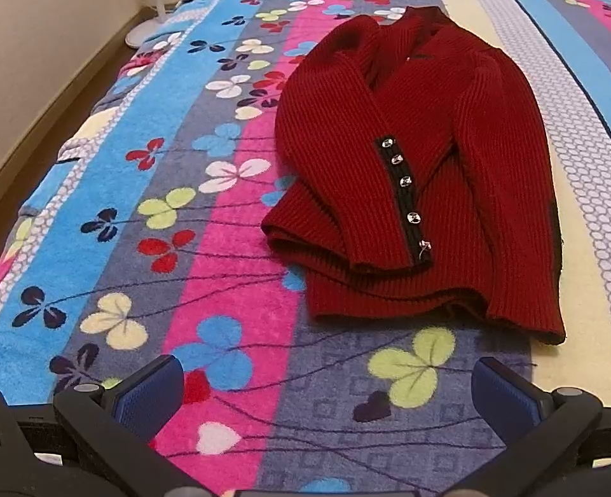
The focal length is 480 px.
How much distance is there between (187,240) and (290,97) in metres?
0.24

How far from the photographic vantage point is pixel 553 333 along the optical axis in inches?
14.06

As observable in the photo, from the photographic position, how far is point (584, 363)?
35.1cm

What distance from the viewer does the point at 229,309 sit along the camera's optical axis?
0.42 metres

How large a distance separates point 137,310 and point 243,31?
64.0 cm

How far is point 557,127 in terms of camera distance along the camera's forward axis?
57.6 centimetres

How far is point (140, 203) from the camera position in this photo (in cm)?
52.4

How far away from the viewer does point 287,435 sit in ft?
1.13

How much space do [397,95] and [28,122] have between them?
1.43 metres

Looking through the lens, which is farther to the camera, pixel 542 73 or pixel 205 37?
pixel 205 37

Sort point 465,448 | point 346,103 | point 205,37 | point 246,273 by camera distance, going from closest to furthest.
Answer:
1. point 465,448
2. point 246,273
3. point 346,103
4. point 205,37

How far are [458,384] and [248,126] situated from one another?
42.2 cm

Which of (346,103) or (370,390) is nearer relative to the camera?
(370,390)

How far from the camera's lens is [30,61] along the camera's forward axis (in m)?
1.40

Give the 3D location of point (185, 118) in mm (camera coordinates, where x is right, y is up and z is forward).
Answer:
(-172, 183, 642)

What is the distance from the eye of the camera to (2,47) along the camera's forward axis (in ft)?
4.09

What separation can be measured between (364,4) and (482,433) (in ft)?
2.90

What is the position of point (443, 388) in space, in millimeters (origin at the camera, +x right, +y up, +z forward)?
(109, -112, 356)

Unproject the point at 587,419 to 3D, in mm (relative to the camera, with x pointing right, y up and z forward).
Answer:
(56, -35, 79)

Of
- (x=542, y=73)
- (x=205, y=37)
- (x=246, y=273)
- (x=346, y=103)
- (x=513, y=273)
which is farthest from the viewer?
(x=205, y=37)

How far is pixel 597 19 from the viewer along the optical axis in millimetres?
898

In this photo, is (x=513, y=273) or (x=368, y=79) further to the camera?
(x=368, y=79)

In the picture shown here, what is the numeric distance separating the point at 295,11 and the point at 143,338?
769 mm
